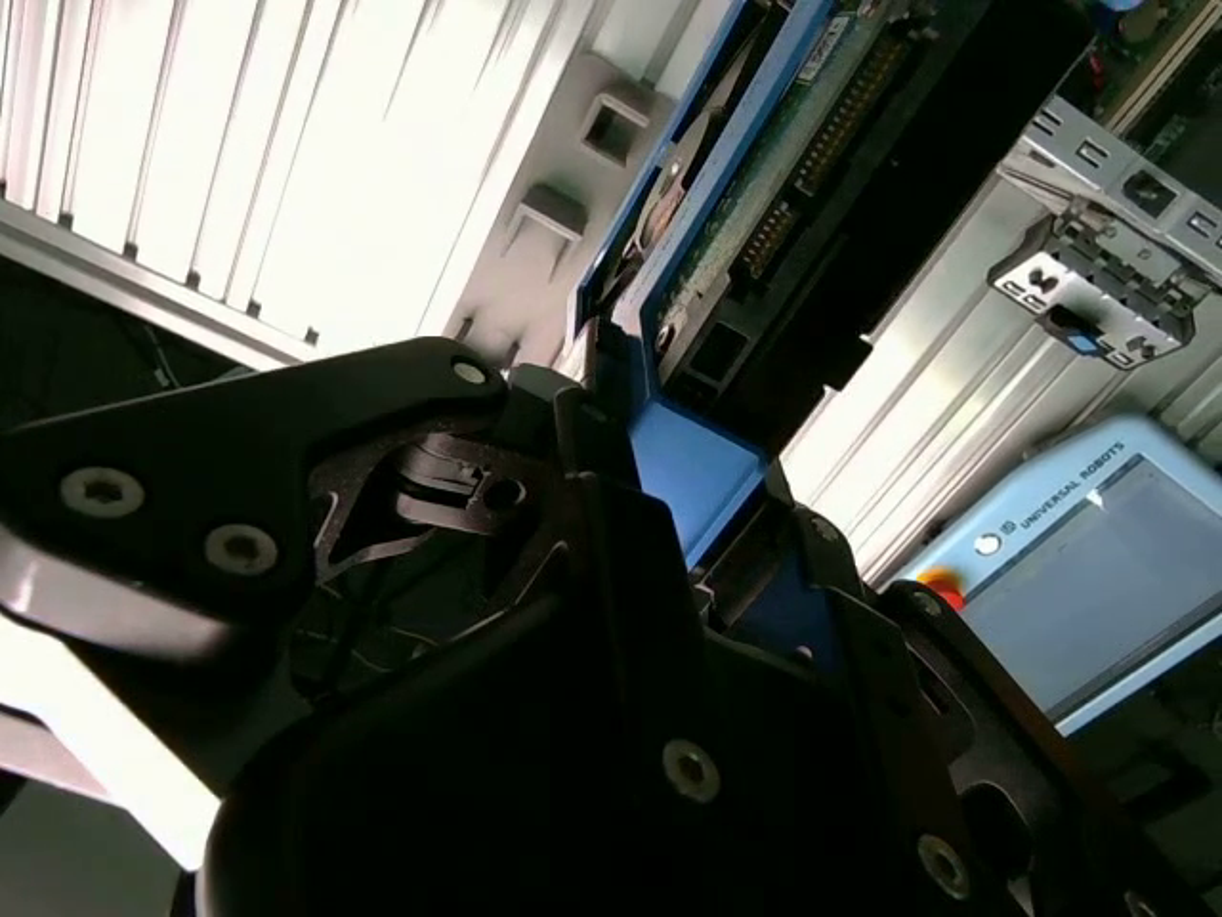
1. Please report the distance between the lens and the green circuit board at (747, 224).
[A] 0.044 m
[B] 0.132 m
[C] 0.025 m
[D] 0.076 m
[B]
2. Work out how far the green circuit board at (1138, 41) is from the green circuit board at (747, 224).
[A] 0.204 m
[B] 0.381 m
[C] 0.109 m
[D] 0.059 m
[B]
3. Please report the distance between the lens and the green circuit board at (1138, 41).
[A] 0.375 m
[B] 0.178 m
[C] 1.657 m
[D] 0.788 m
[A]
